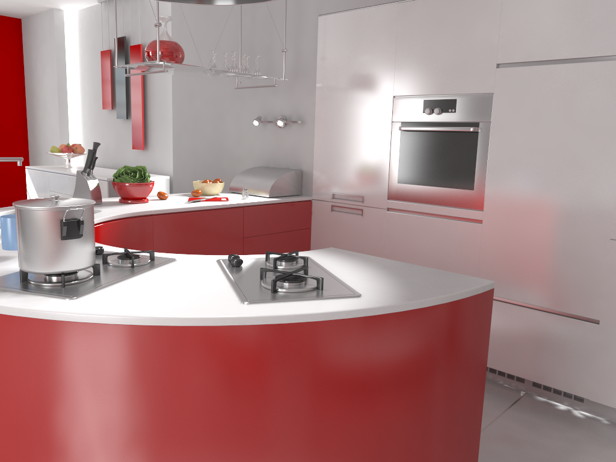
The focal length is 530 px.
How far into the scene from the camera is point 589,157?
240cm

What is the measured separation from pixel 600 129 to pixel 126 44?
14.7ft

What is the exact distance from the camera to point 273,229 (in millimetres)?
3347

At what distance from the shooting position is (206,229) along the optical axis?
2962 millimetres

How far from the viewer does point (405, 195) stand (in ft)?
10.1

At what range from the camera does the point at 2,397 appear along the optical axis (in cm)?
121

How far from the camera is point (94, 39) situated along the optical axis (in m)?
5.79

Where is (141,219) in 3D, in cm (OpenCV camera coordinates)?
(-83, -6, 265)

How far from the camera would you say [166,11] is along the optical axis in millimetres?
4837

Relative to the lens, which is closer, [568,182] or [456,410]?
[456,410]

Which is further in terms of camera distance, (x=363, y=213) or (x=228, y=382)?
(x=363, y=213)

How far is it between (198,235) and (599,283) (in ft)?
6.58

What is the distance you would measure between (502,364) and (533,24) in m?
1.69

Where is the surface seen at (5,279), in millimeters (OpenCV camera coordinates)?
(-765, 123, 1350)

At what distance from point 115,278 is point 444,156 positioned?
6.61ft

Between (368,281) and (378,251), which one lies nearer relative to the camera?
(368,281)

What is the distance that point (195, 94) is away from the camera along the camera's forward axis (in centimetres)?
433

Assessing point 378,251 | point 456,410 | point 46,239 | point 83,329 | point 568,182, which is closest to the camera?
point 83,329

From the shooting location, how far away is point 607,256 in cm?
239

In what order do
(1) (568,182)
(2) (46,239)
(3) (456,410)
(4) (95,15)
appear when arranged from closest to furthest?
(2) (46,239) → (3) (456,410) → (1) (568,182) → (4) (95,15)

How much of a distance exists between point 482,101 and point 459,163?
0.34m

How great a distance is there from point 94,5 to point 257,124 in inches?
128

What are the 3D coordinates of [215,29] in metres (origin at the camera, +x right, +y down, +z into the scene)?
(-0.71, -1.54, 4.08)
